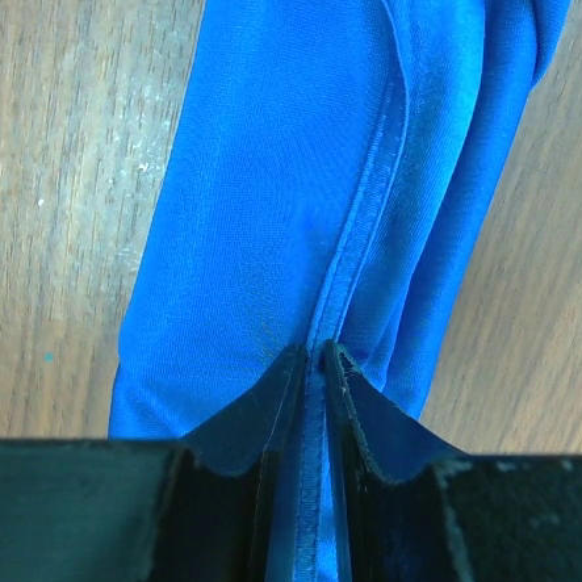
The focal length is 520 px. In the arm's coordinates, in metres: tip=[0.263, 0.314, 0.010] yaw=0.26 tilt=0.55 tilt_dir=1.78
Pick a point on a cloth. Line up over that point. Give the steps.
Cloth: pixel (355, 99)
Going straight down, the gripper lands at: (310, 345)
Gap right in the picture ≈ 0.011 m
Gap up in the picture ≈ 0.068 m
Picture right, in the arm's axes = (cos(yaw), sin(yaw)) = (cos(0.26), sin(0.26)) = (0.966, 0.257)
Picture up, in the arm's axes = (-sin(yaw), cos(yaw)) = (-0.257, 0.966)
Move = gap right × picture right + gap up × picture up = 0.011 × (0.966, 0.257) + 0.068 × (-0.257, 0.966) = (-0.007, 0.069) m
Target = tip + move = (0.263, 0.314) + (-0.007, 0.069) = (0.256, 0.383) m
Length of the move = √((-0.007)² + 0.069²) = 0.069 m
Lined up already (within 0.02 m)? 0.069 ≥ 0.02, so no
